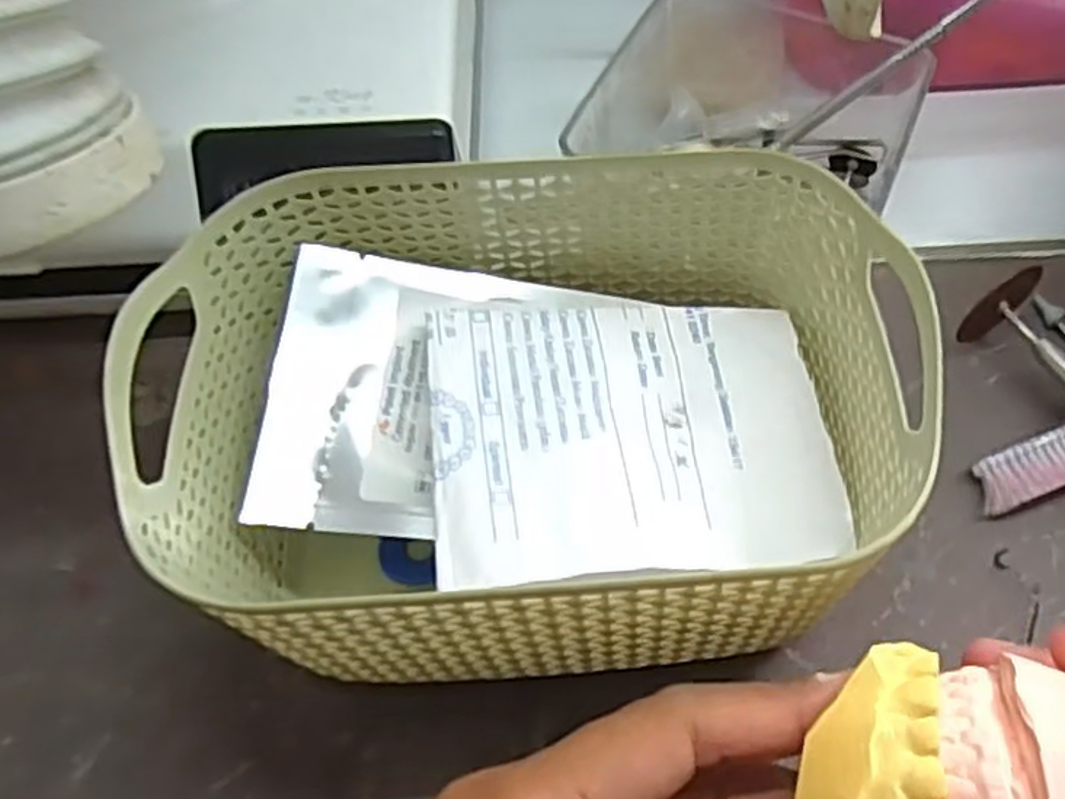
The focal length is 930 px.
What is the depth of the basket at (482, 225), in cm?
24.3
